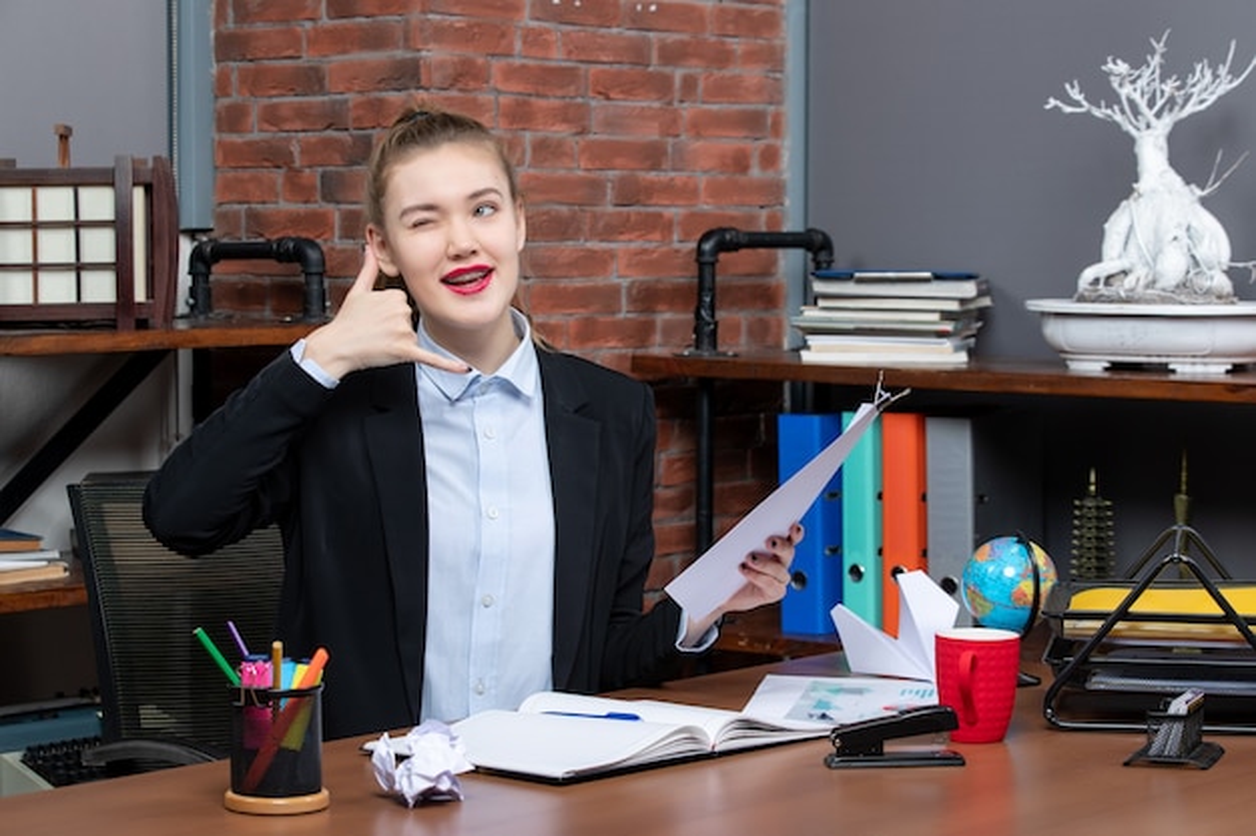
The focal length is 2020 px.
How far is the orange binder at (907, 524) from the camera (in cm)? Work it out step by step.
Endpoints: (896, 412), (896, 635)
Actual size ≈ 38.0 cm
Size in pixels = 635 - 412 = 223 px
Depth = focal length × actual size / size in pixels = 2020 × 38.0 / 223 = 344.2 cm
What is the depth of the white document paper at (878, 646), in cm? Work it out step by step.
Endpoints: (830, 612), (958, 612)
Actual size ≈ 15.2 cm
Size in pixels = 958 - 830 = 128 px
Depth = focal length × actual size / size in pixels = 2020 × 15.2 / 128 = 239.9 cm
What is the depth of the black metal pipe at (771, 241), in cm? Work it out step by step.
Endpoints: (695, 261), (834, 261)
Actual size ≈ 25.1 cm
Size in pixels = 834 - 695 = 139 px
Depth = focal length × actual size / size in pixels = 2020 × 25.1 / 139 = 364.8 cm
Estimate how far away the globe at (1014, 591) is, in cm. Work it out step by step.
Endpoints: (1018, 535), (1018, 634)
Actual size ≈ 11.5 cm
Size in pixels = 634 - 535 = 99 px
Depth = focal length × actual size / size in pixels = 2020 × 11.5 / 99 = 234.6 cm
